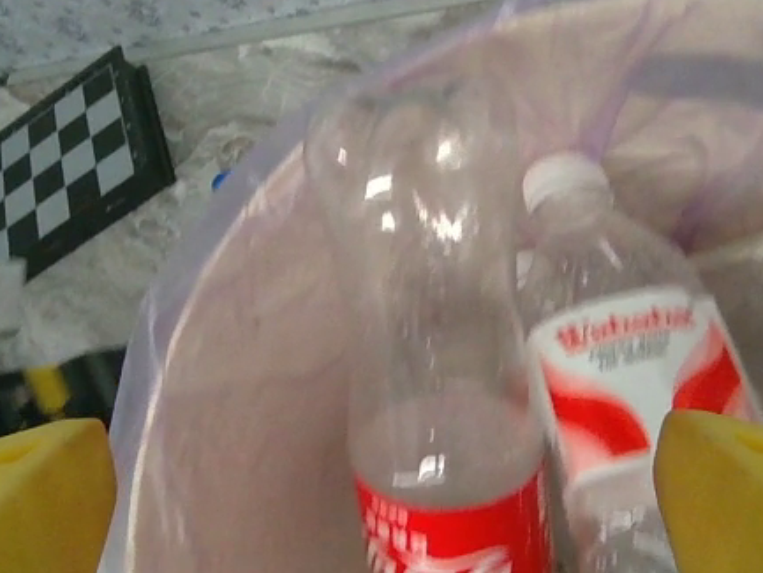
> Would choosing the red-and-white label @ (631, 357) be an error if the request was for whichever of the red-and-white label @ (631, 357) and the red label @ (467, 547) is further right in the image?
no
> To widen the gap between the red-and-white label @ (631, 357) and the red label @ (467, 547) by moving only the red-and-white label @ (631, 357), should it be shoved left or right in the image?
right
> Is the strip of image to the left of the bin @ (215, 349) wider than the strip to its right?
no
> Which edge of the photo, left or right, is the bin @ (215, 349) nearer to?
left
